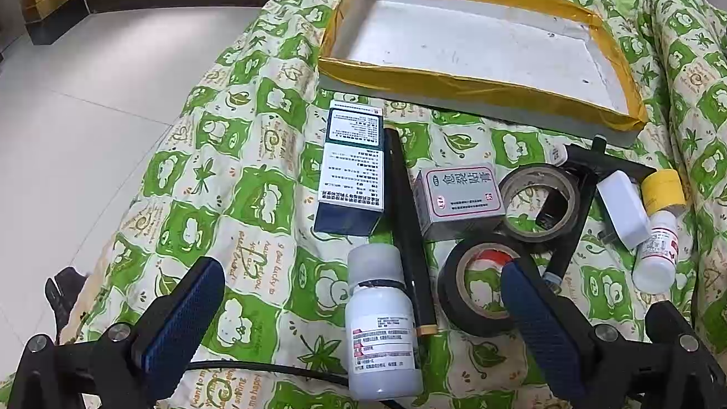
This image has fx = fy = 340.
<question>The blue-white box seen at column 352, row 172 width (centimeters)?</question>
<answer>I'd estimate 3.5 centimeters.</answer>
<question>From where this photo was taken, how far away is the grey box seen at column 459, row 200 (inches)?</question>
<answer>Roughly 7.1 inches.</answer>
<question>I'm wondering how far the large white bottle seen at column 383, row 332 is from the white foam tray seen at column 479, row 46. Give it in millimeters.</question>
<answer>The distance is about 299 millimeters.</answer>
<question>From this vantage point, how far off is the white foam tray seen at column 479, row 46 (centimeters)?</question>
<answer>Its depth is about 33.1 centimeters.</answer>
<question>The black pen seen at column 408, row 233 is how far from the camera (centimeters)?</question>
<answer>Somewhere near 19.1 centimeters.</answer>
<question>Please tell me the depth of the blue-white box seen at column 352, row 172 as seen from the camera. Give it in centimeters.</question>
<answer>Its depth is about 18.2 centimeters.</answer>
